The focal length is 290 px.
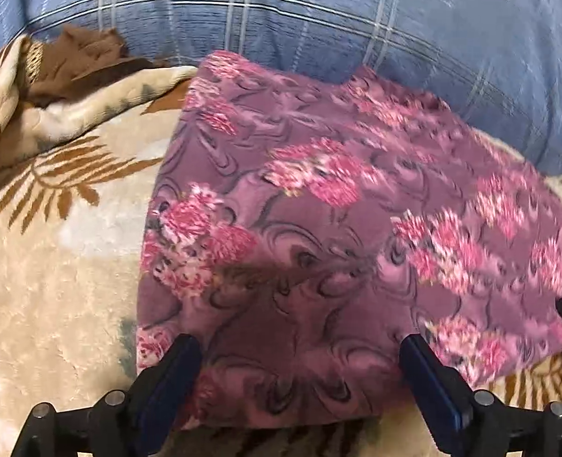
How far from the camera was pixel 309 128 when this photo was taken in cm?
19.7

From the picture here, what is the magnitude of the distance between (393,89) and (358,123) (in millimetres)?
101

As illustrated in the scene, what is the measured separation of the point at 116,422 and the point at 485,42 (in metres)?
0.444

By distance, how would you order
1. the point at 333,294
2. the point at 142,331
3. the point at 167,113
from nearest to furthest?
the point at 142,331, the point at 333,294, the point at 167,113

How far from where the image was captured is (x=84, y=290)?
0.124 meters

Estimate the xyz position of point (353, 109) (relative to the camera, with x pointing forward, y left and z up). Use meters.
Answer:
(0.246, -0.064, 0.110)

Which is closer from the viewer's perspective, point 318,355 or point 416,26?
point 318,355

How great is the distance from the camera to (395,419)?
105mm

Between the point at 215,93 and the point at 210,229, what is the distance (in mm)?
115

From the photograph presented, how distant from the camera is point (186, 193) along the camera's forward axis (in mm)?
139

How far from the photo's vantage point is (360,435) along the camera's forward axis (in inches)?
3.97

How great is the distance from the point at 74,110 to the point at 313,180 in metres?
0.205

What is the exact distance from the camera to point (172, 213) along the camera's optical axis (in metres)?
0.131

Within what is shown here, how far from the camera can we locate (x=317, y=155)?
0.572 ft

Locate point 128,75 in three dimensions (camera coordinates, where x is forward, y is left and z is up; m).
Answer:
(0.216, 0.140, 0.142)

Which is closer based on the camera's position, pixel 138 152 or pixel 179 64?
pixel 138 152

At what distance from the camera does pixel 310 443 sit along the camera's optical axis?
0.097 meters

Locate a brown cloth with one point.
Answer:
[82,62]
